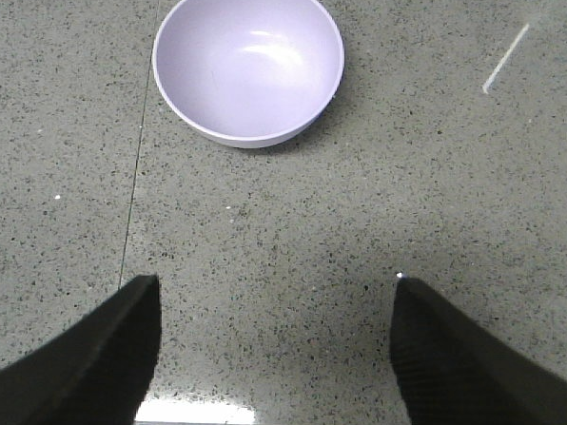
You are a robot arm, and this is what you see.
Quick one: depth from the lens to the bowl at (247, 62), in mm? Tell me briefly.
Close to 375 mm.
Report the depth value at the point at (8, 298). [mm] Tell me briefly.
332 mm.
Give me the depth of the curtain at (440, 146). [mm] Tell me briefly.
I don't see a curtain.
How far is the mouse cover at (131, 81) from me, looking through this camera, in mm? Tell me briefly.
The camera can't see the mouse cover from here.
